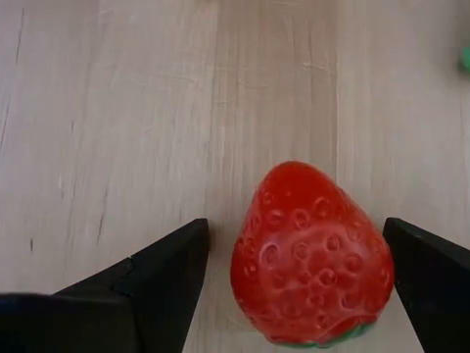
lens-to-red toy strawberry distance (cm):
7.0
the red toy strawberry - width (cm):
3.9
